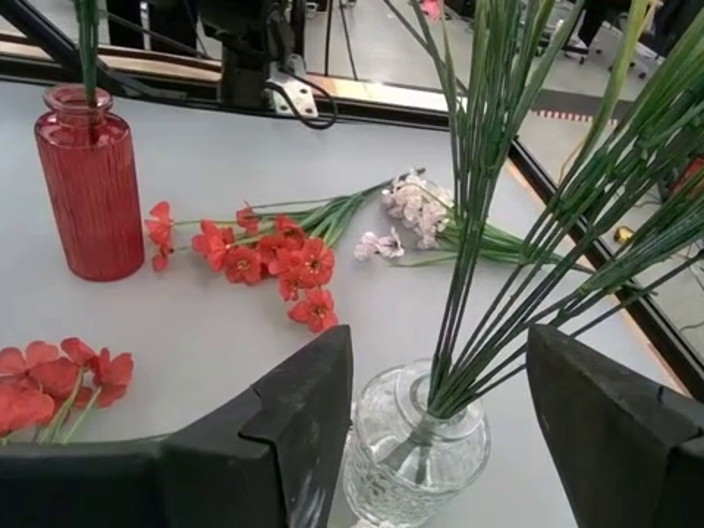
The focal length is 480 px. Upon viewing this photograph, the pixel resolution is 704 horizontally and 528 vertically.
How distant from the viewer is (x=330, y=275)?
380 millimetres

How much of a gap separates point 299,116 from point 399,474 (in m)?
0.47

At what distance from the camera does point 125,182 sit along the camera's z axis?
1.083ft

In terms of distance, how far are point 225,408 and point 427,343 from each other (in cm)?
32.9

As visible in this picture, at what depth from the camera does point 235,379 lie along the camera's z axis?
32.8 centimetres

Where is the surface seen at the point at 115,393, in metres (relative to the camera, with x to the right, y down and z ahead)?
(-0.140, 0.077, 0.293)

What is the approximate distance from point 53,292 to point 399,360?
0.25 meters

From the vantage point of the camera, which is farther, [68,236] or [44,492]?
[68,236]

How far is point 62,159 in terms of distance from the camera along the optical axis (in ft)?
0.99

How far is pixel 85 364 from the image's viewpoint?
0.936 ft

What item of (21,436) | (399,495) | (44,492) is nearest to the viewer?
(44,492)

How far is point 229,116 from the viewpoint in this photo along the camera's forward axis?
0.58m

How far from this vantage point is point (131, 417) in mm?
295

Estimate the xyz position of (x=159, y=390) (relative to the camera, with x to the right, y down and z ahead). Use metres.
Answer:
(-0.121, 0.080, 0.310)

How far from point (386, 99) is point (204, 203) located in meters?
0.37

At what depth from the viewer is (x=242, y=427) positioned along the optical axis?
0.06 metres

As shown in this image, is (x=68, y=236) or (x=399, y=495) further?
(x=68, y=236)
